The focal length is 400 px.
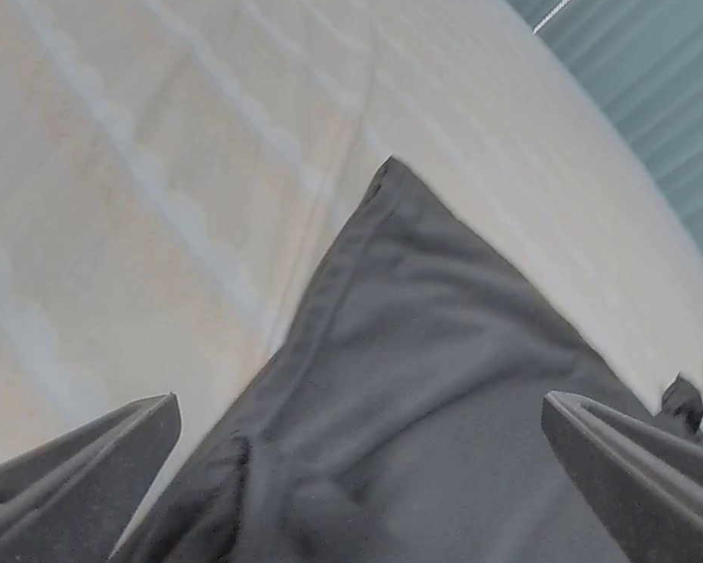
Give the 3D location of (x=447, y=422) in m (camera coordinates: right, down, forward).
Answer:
(0.047, 0.071, 0.193)

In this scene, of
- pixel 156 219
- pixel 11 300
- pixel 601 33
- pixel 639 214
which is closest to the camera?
pixel 11 300

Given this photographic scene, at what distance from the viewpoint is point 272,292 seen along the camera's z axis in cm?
17.7

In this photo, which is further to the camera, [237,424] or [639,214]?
[639,214]

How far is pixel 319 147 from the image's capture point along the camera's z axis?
22.9 cm

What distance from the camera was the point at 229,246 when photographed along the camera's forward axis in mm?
173

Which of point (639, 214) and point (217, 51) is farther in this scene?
point (639, 214)

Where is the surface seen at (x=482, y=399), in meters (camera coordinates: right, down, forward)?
(0.072, 0.067, 0.213)

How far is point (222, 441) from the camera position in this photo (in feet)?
0.448

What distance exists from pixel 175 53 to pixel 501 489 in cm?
30.1

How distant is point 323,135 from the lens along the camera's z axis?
0.772ft

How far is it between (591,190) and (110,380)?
2.030 feet

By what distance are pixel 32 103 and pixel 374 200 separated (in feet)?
0.606

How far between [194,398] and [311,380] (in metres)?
0.047

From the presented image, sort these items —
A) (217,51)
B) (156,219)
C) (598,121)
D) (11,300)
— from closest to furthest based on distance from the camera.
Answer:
1. (11,300)
2. (156,219)
3. (217,51)
4. (598,121)

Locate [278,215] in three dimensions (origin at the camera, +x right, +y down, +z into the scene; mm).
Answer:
(-37, -33, 194)

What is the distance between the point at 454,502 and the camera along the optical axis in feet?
0.579

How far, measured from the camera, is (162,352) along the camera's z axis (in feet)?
0.463

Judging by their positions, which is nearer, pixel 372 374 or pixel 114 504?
pixel 114 504

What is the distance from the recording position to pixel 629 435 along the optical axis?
7.1 centimetres

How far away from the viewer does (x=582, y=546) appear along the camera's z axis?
0.211 meters

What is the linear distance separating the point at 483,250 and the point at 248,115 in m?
0.175

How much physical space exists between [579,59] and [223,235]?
1.581 metres
